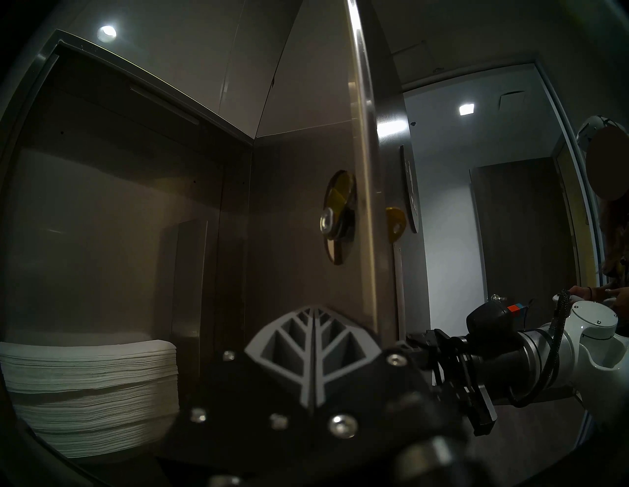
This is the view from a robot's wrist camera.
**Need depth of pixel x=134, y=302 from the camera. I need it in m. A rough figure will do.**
Estimated at 0.35 m.

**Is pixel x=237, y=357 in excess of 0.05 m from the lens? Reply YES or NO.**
YES

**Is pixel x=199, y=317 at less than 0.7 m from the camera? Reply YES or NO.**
YES

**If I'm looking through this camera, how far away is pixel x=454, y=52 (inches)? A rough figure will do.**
The depth is 44 in.

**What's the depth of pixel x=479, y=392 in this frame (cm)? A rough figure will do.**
About 18 cm.

